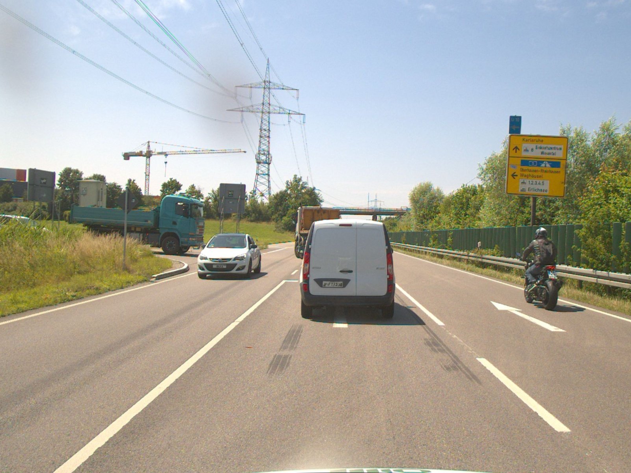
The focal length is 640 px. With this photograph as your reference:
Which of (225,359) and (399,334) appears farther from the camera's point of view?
(399,334)

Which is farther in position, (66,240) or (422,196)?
(422,196)

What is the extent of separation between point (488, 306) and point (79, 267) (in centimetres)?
1395

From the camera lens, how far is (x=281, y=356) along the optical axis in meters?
8.03

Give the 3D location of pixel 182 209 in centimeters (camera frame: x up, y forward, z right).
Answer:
(158, 4010, -830)

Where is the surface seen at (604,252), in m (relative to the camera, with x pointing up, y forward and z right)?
(-0.40, 15.95, 7.40)

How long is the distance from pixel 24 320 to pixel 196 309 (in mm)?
3168

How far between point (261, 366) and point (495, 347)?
336 centimetres

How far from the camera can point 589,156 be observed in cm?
2626

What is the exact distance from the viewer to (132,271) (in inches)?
820

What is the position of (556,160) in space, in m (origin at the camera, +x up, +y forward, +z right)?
(3.12, 26.77, 10.32)

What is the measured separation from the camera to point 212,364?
7.57m

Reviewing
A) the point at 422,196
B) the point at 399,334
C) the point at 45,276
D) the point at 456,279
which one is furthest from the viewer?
the point at 422,196

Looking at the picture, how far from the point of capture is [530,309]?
44.1ft

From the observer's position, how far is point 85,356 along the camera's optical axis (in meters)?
8.06

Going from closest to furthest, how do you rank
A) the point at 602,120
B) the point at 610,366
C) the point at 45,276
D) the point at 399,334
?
1. the point at 610,366
2. the point at 399,334
3. the point at 45,276
4. the point at 602,120

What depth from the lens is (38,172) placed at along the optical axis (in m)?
34.2

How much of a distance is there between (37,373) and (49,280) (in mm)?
12015

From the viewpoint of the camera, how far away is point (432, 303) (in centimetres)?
1440

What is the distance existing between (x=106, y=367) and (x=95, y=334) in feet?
8.79

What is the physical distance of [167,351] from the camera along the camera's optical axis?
8.44m

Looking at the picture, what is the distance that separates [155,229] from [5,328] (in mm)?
30277

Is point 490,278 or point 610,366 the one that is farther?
point 490,278
